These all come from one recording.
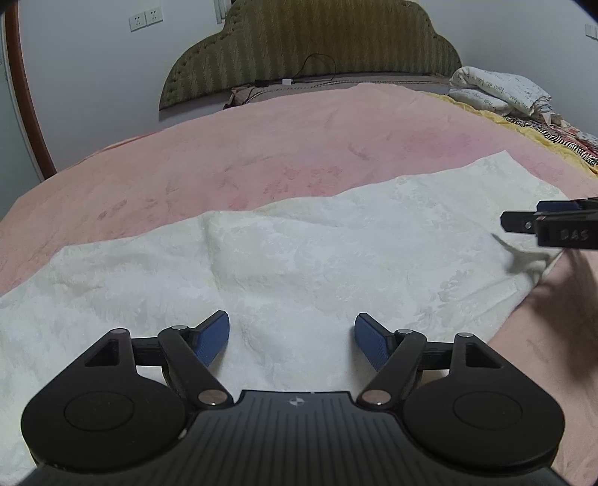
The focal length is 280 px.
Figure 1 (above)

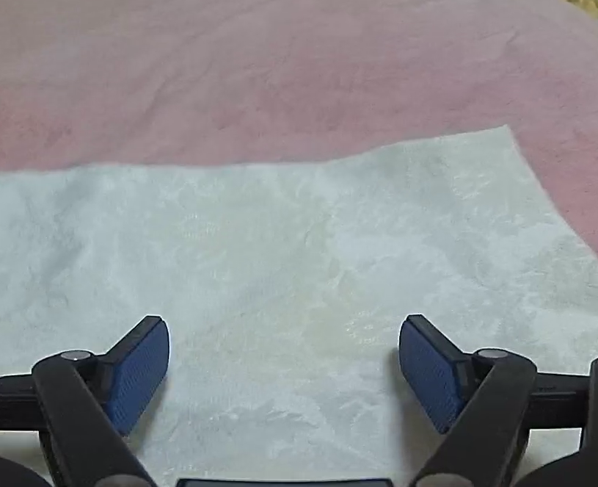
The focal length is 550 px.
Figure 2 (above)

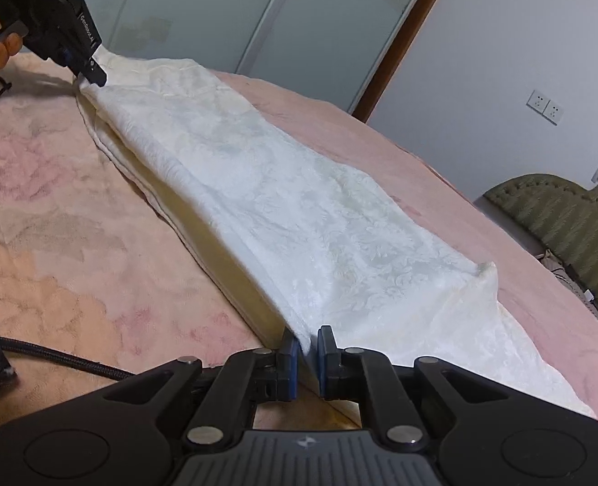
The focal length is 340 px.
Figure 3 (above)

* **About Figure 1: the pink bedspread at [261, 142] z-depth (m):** 0.425
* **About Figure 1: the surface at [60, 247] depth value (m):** 0.268
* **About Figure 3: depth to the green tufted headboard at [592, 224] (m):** 1.077
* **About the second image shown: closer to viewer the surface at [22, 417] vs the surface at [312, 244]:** surface at [22, 417]
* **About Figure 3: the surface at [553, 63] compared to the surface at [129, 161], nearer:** surface at [129, 161]
